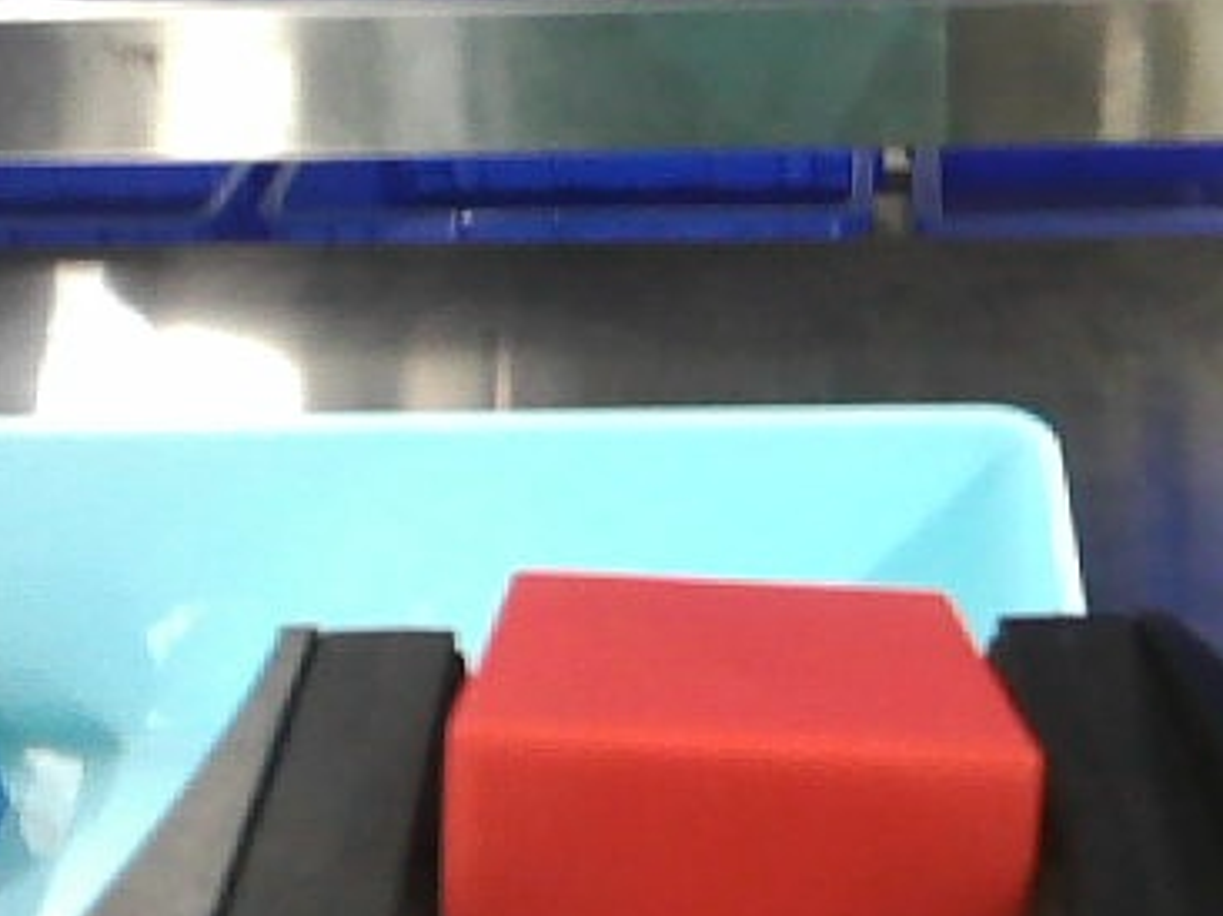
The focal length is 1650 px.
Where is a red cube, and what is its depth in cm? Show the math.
Position in the image: (743, 804)
Edges: (446, 857), (1034, 857)
Size in the image = 1034 − 446 = 588 px
Physical size ≈ 3.3 cm
Distance = focal length × physical size ÷ size in the image = 1650 × 3.3 ÷ 588 = 9.3 cm
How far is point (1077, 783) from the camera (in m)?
0.09
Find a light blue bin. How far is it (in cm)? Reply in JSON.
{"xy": [91, 586], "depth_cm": 40.3}
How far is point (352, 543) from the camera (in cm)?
39.2
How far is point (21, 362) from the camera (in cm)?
58.5
